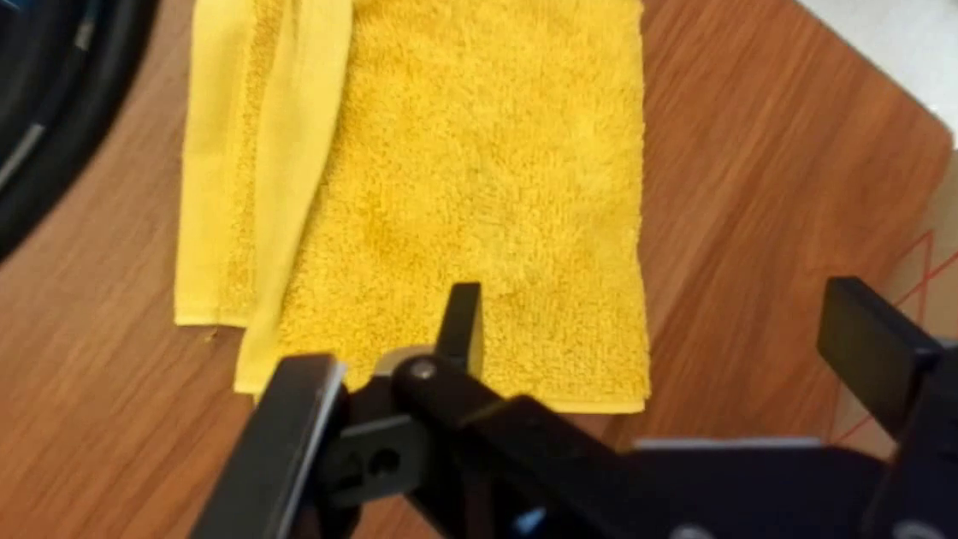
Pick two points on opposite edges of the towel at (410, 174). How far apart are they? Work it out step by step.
Physical span ≈ 17.7 cm
Opposite edges: (181, 163), (643, 187)
Span in pixels = √((643 - 181)² + (187 - 163)²) = 463 px
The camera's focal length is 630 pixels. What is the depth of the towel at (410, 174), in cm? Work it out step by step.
Distance from the camera = focal length · physical span / span in pixels = 630 · 17.7 / 463 = 24.1 cm
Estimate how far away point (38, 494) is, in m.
0.215
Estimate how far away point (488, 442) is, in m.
0.088
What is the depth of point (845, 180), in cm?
29.6
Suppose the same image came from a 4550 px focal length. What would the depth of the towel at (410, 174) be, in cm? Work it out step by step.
Distance from the camera = focal length · physical span / span in pixels = 4550 · 17.7 / 463 = 173.9 cm
